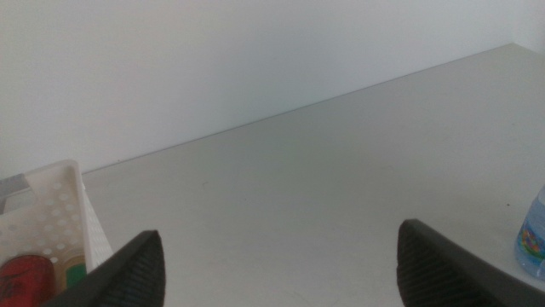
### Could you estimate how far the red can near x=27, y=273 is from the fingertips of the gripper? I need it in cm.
41.5 cm

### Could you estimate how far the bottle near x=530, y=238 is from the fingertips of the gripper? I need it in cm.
37.7 cm

